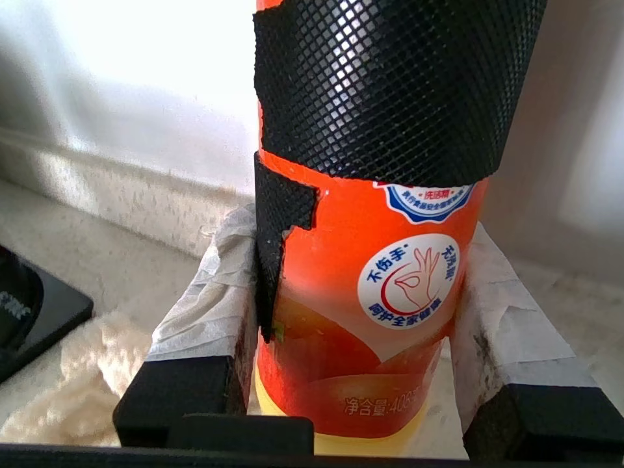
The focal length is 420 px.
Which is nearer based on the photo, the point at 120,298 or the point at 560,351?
the point at 560,351

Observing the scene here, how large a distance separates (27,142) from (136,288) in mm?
182

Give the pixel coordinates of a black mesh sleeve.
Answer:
(390, 84)

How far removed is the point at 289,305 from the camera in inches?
4.07

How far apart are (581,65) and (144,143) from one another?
219 millimetres

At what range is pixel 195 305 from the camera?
97mm

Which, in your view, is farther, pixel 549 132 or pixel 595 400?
pixel 549 132

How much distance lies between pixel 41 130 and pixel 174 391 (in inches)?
12.43

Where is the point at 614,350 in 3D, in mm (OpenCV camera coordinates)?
(97, 37, 134)

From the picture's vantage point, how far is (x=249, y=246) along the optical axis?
0.381 feet

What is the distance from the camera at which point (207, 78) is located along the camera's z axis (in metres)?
0.196

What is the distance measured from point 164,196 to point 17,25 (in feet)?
0.482

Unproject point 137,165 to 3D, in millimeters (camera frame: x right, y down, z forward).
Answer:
(-110, -43, 263)

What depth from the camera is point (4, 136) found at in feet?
1.120

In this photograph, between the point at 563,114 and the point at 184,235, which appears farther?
the point at 184,235

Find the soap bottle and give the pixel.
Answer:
(371, 273)

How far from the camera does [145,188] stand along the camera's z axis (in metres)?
0.250

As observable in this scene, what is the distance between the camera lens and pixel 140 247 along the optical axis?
0.271 meters

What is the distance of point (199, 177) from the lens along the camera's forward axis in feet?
0.779
